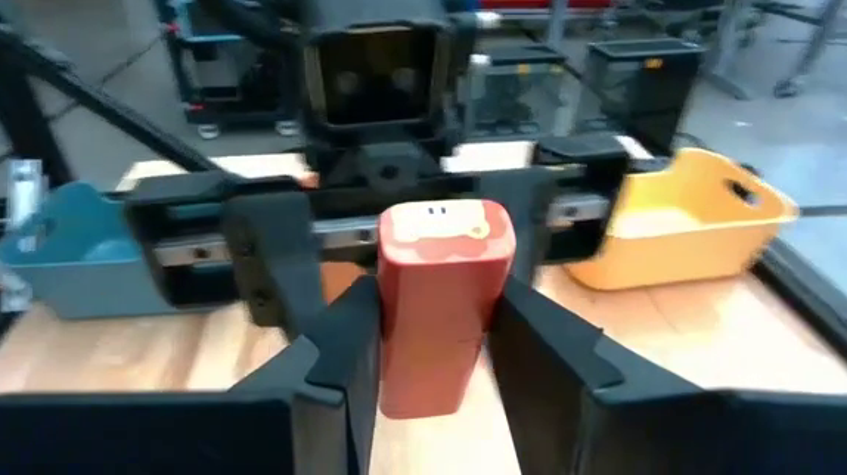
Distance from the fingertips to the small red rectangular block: 2.6 centimetres.
